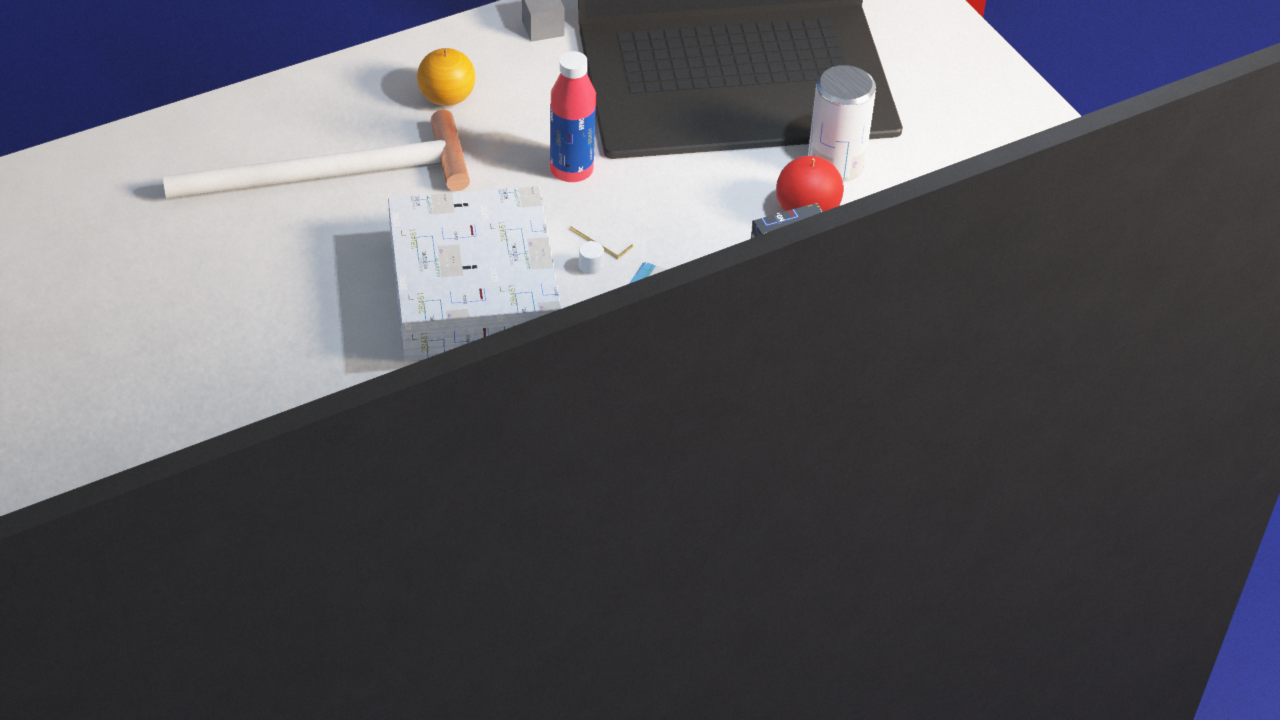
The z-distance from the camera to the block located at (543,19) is 2.71 m.
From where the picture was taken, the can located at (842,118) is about 2.50 m away.
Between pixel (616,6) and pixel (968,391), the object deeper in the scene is pixel (616,6).
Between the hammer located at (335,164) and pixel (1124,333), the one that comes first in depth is pixel (1124,333).
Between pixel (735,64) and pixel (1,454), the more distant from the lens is pixel (735,64).
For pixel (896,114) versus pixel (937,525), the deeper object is pixel (896,114).
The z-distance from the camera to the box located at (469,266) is 2.38 m.
